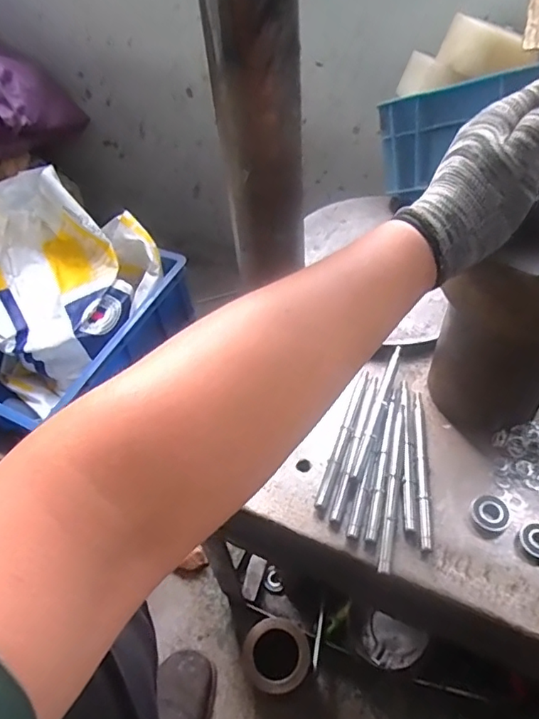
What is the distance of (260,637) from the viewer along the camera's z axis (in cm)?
71.2

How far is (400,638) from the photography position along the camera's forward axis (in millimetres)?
774

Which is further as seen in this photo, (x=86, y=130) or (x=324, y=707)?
(x=86, y=130)

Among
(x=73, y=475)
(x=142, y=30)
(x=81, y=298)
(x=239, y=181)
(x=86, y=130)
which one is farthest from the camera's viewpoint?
(x=86, y=130)

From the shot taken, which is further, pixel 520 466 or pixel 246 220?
pixel 520 466

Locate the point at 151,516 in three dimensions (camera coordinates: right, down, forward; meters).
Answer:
(-0.050, 0.066, 0.226)

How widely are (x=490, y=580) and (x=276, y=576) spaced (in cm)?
48.7

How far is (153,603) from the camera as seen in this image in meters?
0.85

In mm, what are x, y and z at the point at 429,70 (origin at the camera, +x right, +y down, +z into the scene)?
(225, -405, 752)

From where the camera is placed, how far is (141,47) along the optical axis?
1084 mm

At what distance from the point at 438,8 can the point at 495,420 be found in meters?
0.65

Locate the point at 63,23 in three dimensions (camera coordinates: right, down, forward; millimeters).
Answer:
(-409, -666, 1065)

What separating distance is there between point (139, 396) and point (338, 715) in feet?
2.43

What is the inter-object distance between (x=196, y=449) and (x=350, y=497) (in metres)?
0.29

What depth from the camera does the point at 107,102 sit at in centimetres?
115.4

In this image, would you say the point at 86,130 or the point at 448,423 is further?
the point at 86,130

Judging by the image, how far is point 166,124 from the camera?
3.897ft

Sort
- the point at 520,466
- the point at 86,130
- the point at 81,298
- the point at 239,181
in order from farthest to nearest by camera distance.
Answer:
the point at 86,130
the point at 81,298
the point at 520,466
the point at 239,181

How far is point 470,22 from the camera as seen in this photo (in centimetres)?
69.3

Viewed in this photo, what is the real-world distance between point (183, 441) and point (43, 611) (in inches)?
3.15

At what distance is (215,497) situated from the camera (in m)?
0.25

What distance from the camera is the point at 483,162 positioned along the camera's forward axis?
1.066 ft

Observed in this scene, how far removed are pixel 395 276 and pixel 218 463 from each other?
0.15 metres
